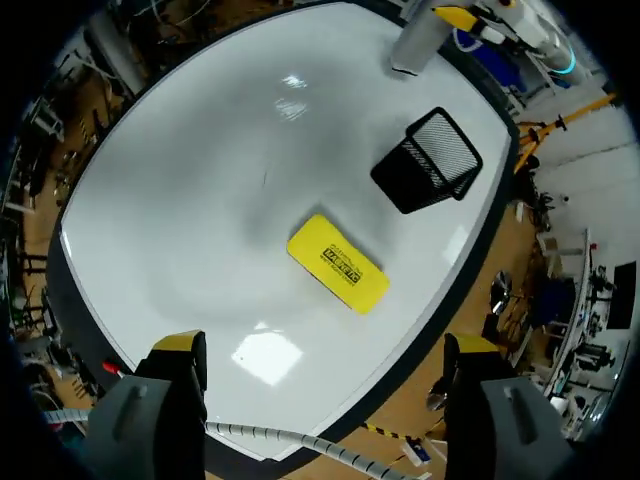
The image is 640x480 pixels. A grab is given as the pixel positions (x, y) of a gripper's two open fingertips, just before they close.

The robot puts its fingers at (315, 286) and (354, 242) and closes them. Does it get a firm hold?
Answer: Yes

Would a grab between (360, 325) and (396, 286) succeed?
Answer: No

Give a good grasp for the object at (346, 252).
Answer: [[315, 290], [357, 241]]

